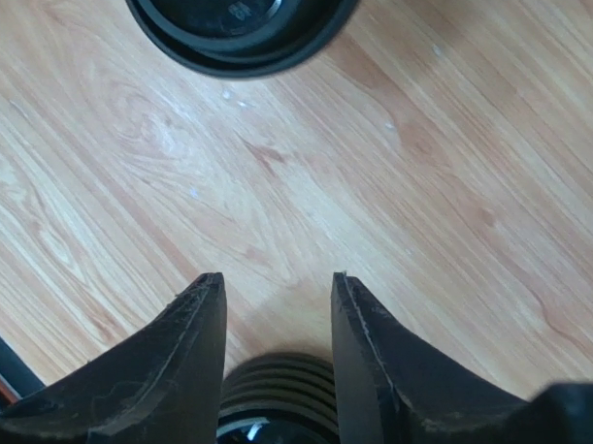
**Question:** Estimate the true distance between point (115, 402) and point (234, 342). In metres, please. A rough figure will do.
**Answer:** approx. 0.27 m

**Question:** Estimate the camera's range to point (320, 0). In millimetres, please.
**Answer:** approx. 203 mm

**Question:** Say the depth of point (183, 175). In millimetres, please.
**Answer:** approx. 330 mm

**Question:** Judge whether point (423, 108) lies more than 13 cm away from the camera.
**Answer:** yes

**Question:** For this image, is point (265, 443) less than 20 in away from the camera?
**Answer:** yes

